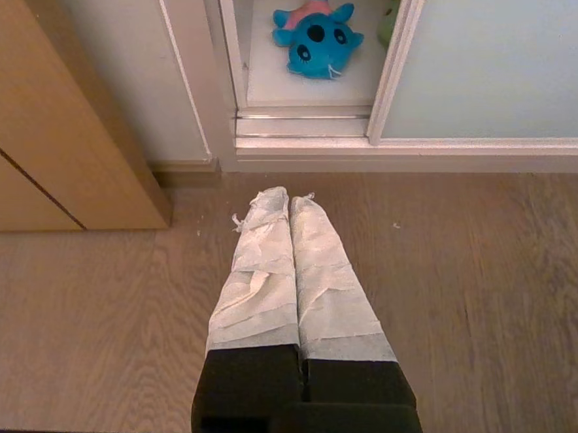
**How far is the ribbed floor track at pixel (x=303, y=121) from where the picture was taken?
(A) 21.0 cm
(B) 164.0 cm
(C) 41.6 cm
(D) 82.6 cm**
(D)

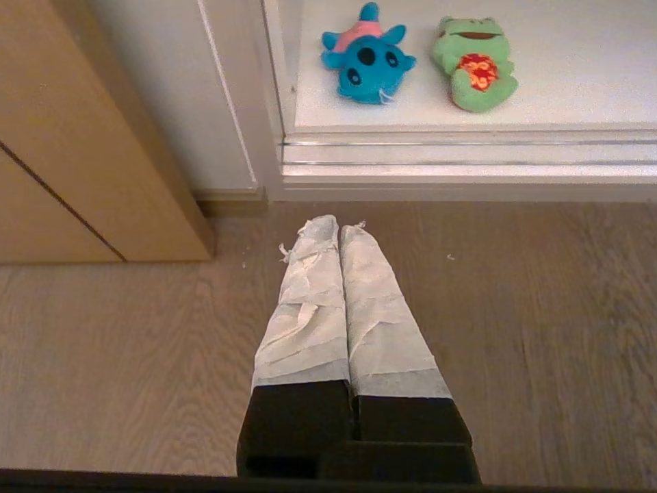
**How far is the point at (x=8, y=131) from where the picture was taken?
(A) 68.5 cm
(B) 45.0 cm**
(B)

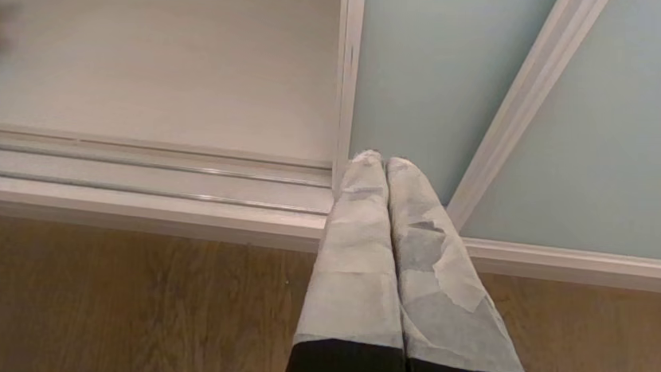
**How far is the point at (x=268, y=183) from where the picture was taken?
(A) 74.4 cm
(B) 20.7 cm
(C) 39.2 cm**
(A)

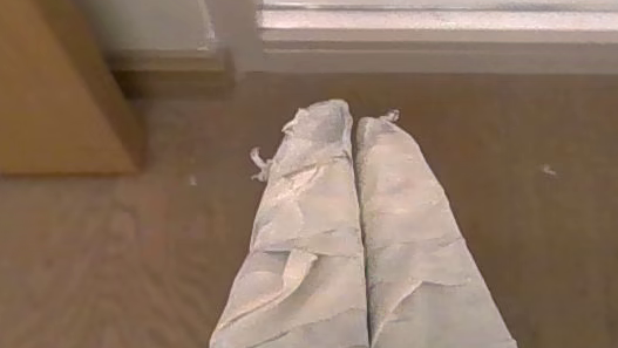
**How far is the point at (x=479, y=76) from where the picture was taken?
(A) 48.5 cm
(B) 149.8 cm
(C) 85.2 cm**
(C)

